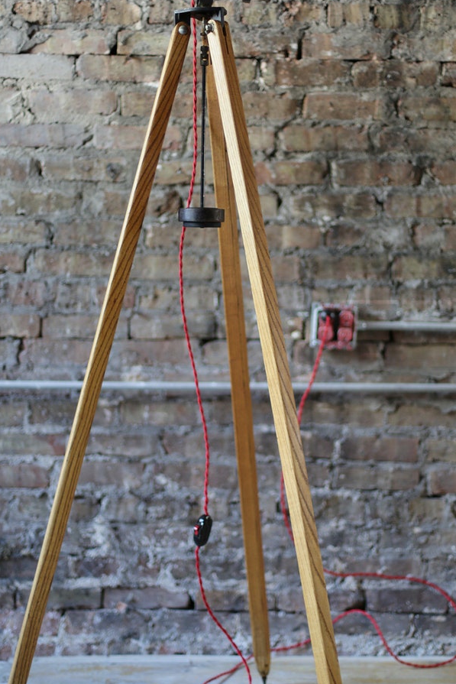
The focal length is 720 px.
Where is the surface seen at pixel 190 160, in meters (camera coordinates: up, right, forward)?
(0.46, -0.09, 1.81)

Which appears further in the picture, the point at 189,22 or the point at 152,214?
the point at 152,214

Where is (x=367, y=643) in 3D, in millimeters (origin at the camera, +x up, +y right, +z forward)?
(-781, 363, 1862)

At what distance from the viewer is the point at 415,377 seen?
1.84 meters

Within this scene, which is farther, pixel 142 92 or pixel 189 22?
pixel 142 92

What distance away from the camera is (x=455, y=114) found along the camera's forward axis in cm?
180

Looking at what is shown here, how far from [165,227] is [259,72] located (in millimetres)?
453

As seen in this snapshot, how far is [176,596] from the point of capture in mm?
1868

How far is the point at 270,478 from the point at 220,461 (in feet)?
0.45

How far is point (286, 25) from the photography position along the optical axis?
178 cm

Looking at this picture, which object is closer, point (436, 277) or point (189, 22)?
point (189, 22)

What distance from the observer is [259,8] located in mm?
1771

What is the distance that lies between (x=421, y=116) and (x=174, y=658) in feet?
4.97

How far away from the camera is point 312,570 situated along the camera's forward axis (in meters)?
1.20

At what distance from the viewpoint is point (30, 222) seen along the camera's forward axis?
183 cm

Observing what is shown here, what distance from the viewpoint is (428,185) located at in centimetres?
181

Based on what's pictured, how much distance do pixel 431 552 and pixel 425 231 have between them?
83 cm

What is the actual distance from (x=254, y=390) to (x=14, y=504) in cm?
68

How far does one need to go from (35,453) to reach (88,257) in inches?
20.5

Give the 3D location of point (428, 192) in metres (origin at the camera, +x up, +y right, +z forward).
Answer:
(0.38, 0.51, 1.81)

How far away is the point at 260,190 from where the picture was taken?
1812 mm
